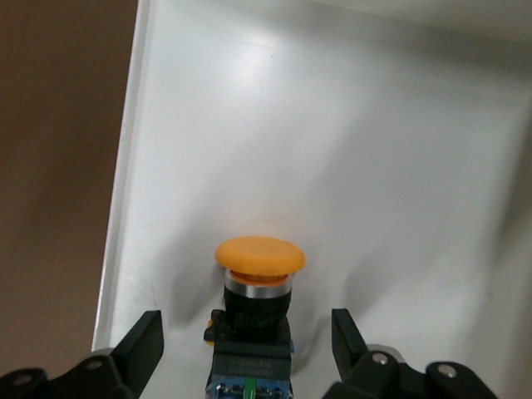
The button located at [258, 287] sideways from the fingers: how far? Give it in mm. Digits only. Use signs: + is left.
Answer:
-7
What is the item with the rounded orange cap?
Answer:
A mushroom-head push button.
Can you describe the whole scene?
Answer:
The camera looks down at a smooth white tray-like surface with a raised edge, next to a brown area on the left. A push button with a rounded cap, a metal collar and a black body is near the bottom centre. Two black gripper fingers reach in from the lower left and lower right.
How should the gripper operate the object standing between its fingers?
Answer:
Press straight down on its top.
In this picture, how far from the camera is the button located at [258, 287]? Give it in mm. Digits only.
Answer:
129
